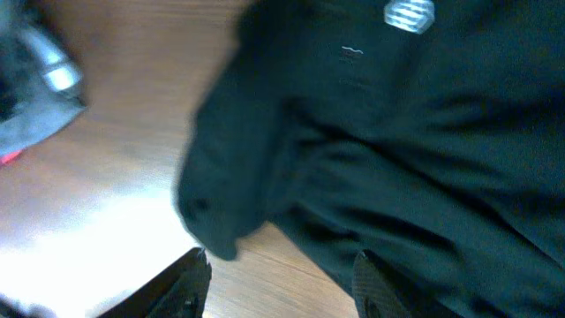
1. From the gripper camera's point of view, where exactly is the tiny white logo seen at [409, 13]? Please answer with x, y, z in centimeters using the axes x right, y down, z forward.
(10.7, -12.0, 23.6)
